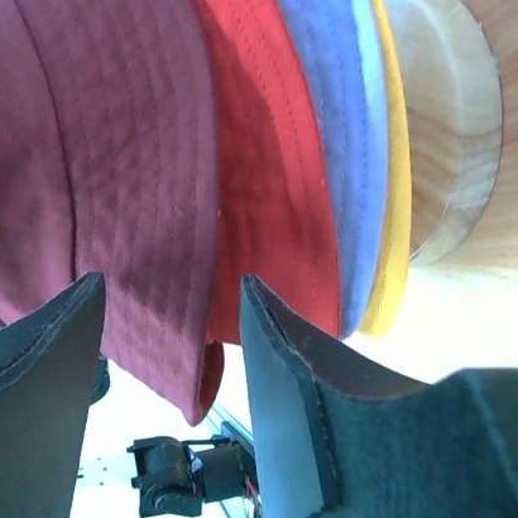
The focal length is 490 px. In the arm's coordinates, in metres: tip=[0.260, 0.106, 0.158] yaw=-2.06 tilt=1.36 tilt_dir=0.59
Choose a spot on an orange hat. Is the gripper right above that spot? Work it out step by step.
Orange hat: at (278, 233)
Where the gripper would land: (333, 265)
Error right in the picture ≈ -0.011 m
Error up in the picture ≈ 0.009 m
Picture right, in the arm's axes = (cos(yaw), sin(yaw)) = (cos(-2.06), sin(-2.06)) = (-0.470, -0.883)
Picture up, in the arm's axes = (-sin(yaw), cos(yaw)) = (0.883, -0.470)
Move = error right × picture right + error up × picture up = -0.011 × (-0.470, -0.883) + 0.009 × (0.883, -0.470) = (0.013, 0.005) m
New position = tip + move = (0.260, 0.106) + (0.013, 0.005) = (0.273, 0.111) m
Distance to move = √(0.013² + 0.005²) = 0.014 m
Lined up (within 0.02 m)? 0.014 < 0.02, so yes
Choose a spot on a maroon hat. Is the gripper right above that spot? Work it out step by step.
Maroon hat: at (28, 148)
Where the gripper would land: (333, 265)
Error right in the picture ≈ -0.042 m
Error up in the picture ≈ 0.034 m
Picture right, in the arm's axes = (cos(yaw), sin(yaw)) = (cos(-2.06), sin(-2.06)) = (-0.470, -0.883)
Picture up, in the arm's axes = (-sin(yaw), cos(yaw)) = (0.883, -0.470)
Move = error right × picture right + error up × picture up = -0.042 × (-0.470, -0.883) + 0.034 × (0.883, -0.470) = (0.050, 0.021) m
New position = tip + move = (0.260, 0.106) + (0.050, 0.021) = (0.310, 0.127) m
Distance to move = √(0.050² + 0.021²) = 0.054 m
Lined up (within 0.02 m)? 0.054 ≥ 0.02, so no
